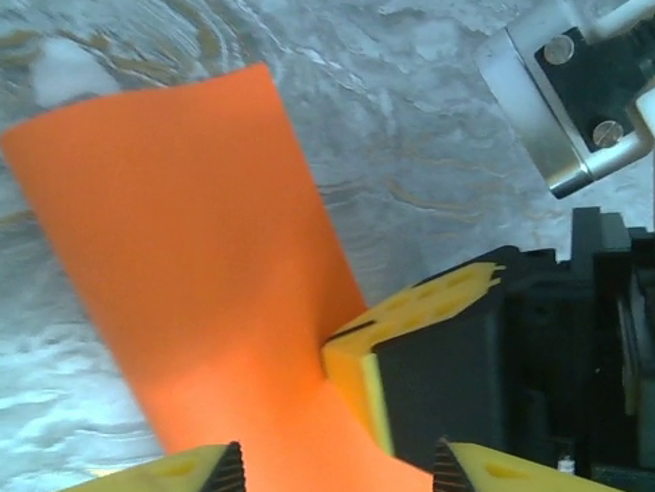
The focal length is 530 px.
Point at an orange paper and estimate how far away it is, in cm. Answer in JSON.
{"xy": [173, 197], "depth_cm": 15.3}
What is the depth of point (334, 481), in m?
0.186
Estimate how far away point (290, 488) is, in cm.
17.4
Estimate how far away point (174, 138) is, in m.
0.154
